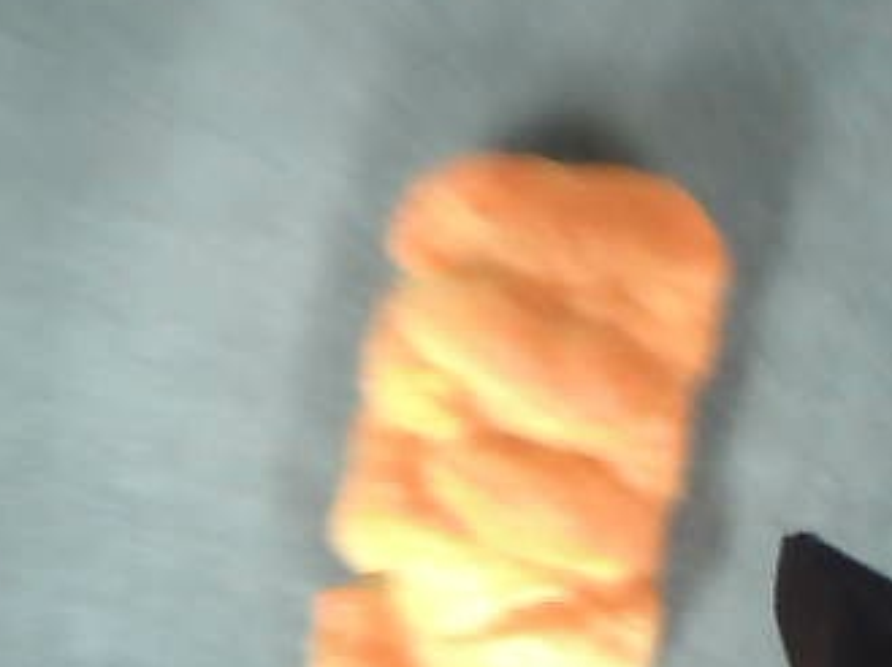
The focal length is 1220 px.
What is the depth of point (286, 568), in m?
0.257
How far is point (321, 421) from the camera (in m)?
0.255
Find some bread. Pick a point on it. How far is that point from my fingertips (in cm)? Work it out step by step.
Where the fingertips would meet: pixel (335, 577), depth: about 12.3 cm
Bread: pixel (527, 462), depth: about 20.7 cm
Forward = object depth - fingertip depth = 20.7 - 12.3 = 8.4 cm
Right of the fingertips: about 3.3 cm
Down from the fingertips: about 0.1 cm
Distance = sqrt(forward^2 + right^2 + down^2) = sqrt(8.4^2 + 3.3^2 + 0.1^2) = 9.0 cm
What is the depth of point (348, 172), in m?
0.253
